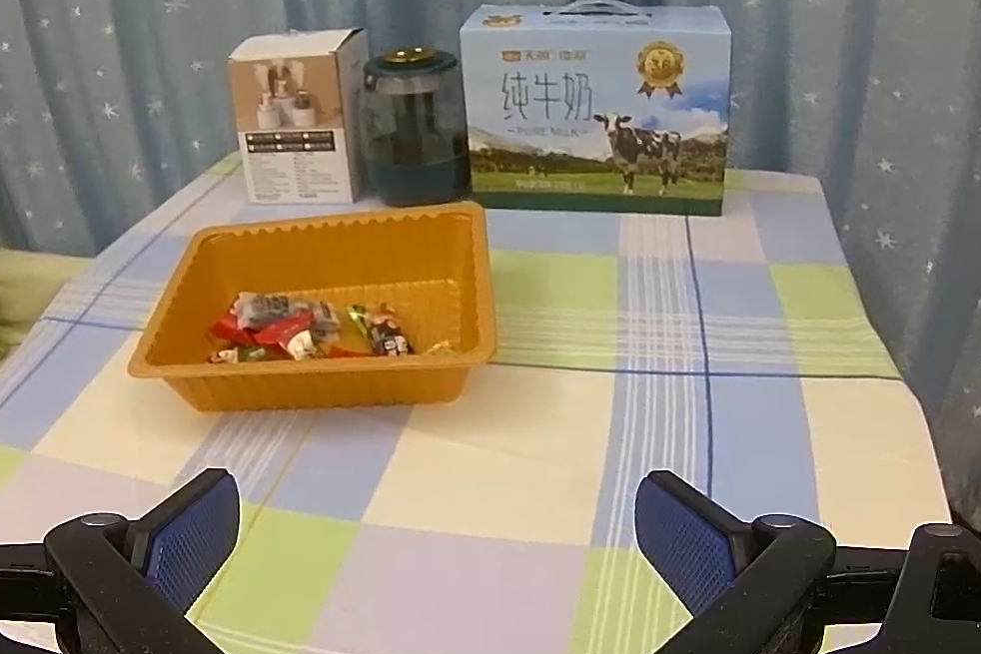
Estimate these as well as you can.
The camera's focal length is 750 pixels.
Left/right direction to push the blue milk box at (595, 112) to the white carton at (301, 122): left.
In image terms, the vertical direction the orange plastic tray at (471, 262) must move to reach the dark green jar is up.
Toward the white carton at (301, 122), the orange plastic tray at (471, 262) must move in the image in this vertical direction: up.
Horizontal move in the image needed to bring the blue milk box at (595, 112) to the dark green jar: left.
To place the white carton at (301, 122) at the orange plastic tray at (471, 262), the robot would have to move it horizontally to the right in the image.
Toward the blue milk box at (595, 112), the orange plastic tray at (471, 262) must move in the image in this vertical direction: up.
